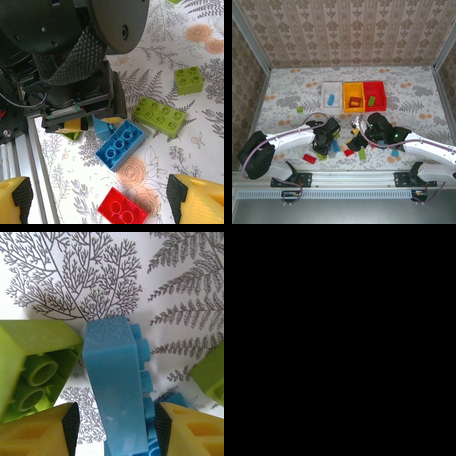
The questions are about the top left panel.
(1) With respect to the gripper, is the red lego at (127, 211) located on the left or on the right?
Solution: Right.
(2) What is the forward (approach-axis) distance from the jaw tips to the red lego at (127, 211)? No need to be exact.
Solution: 7 centimeters.
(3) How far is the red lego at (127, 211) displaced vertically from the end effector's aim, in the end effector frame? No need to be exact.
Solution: Down: 11 centimeters.
